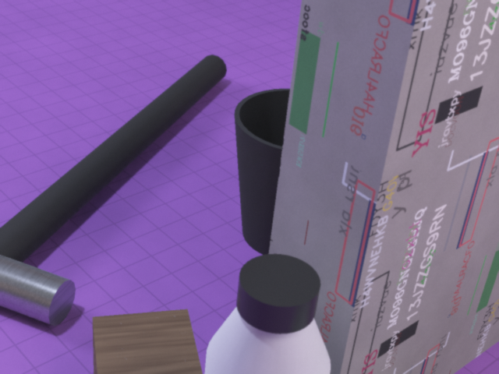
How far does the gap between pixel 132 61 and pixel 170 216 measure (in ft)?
0.82

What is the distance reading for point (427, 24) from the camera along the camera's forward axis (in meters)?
0.27

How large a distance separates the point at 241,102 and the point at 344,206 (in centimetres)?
20.6

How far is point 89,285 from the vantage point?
0.48m

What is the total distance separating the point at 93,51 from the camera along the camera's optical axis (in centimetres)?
76.2

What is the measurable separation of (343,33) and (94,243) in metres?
0.28

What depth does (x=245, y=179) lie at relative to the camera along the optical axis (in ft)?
1.63

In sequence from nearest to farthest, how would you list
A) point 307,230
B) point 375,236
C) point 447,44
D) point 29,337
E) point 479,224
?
point 447,44 → point 375,236 → point 307,230 → point 479,224 → point 29,337

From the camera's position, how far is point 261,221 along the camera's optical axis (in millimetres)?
506

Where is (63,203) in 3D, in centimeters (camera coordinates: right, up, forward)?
(-11.8, -1.1, 51.4)

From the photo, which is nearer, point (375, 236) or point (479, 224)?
point (375, 236)

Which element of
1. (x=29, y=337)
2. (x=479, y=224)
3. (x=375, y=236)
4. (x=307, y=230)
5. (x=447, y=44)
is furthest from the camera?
(x=29, y=337)

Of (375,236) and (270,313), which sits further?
(375,236)

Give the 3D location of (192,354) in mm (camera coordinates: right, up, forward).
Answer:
(-26, -79, 378)

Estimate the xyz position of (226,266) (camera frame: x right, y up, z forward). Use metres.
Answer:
(-0.015, -0.050, 0.510)

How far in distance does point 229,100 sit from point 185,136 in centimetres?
7.6

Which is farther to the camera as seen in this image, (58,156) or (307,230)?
(58,156)

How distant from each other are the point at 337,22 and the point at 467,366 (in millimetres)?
247

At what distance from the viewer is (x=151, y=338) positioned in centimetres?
38.4

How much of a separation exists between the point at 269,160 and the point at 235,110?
46 mm

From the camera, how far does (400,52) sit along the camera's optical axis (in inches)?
10.67

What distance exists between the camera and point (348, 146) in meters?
0.30

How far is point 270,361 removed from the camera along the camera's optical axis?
0.964 ft
